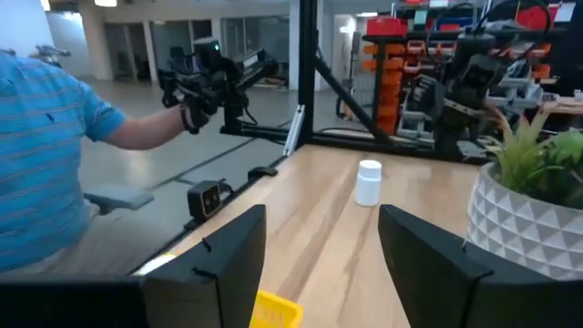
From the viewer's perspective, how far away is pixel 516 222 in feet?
0.868

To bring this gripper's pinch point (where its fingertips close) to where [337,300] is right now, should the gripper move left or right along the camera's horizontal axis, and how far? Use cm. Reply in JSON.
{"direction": "right", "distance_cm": 3.1}

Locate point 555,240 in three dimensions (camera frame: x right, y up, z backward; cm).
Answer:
(22.5, -6.3, -25.1)

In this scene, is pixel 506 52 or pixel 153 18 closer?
pixel 506 52

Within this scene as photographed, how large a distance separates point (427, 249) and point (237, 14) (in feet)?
15.641

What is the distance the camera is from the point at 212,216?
0.393 metres

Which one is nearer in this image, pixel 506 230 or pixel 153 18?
pixel 506 230

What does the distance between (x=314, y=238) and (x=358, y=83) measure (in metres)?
2.680

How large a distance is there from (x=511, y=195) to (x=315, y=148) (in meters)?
0.406

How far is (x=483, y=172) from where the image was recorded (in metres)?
0.290

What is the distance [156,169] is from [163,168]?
0.055m

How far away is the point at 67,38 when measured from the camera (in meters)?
4.220

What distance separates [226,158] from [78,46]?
353.7cm

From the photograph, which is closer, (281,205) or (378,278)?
(378,278)

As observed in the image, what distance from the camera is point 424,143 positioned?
628mm

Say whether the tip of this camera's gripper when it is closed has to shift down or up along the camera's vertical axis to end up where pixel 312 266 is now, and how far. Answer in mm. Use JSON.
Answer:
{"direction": "down", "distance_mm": 88}

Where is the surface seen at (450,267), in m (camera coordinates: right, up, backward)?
(0.034, -0.022, -0.064)

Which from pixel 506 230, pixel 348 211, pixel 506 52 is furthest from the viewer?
pixel 506 52

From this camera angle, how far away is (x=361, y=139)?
2.220 ft

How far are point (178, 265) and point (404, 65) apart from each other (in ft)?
8.811

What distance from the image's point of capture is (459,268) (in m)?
0.061

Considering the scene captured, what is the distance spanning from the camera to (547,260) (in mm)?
260

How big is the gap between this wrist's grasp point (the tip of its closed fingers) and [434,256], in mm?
46

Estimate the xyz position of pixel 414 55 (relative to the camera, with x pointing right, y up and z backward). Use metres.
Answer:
(0.949, 0.871, -2.306)

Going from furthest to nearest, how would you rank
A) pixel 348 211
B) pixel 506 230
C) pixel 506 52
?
pixel 506 52, pixel 348 211, pixel 506 230

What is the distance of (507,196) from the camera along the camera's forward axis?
266 mm

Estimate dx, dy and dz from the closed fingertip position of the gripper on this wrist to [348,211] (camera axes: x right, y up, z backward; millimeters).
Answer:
(66, -45, -301)
